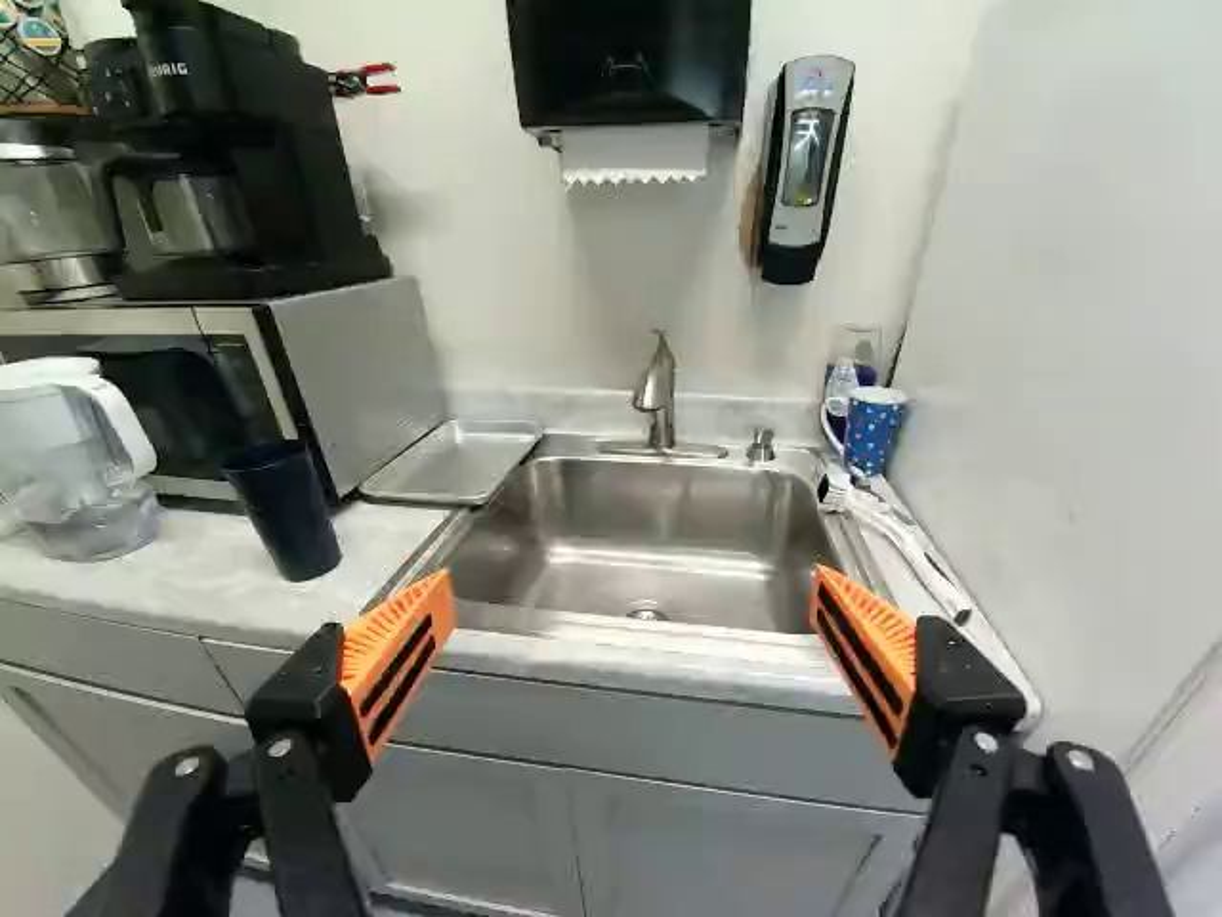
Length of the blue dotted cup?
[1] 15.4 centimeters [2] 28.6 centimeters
[1] 15.4 centimeters
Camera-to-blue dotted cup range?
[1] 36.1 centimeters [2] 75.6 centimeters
[2] 75.6 centimeters
